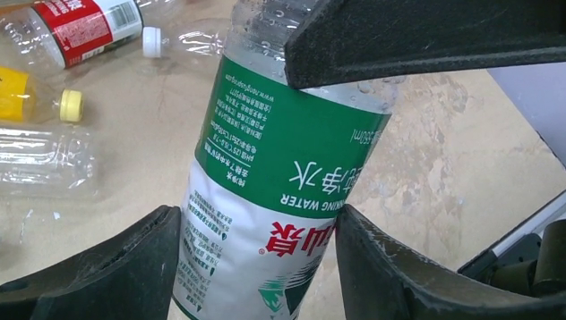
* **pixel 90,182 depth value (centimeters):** 35
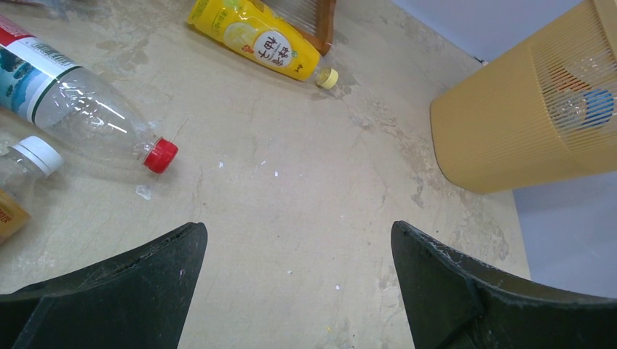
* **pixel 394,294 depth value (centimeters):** 45
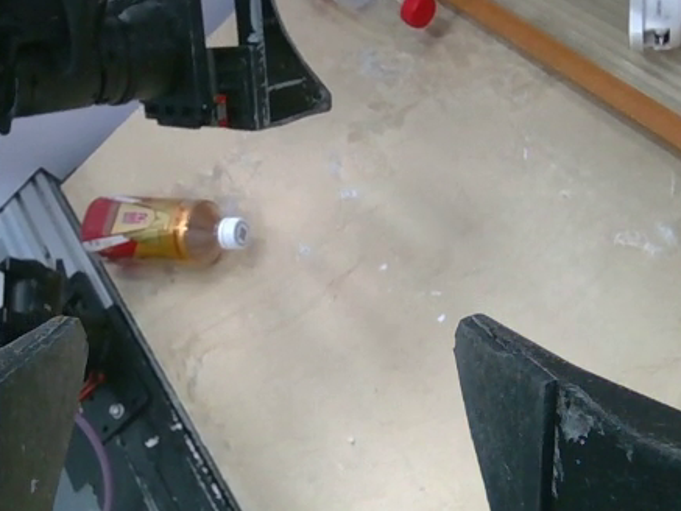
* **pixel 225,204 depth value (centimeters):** 70
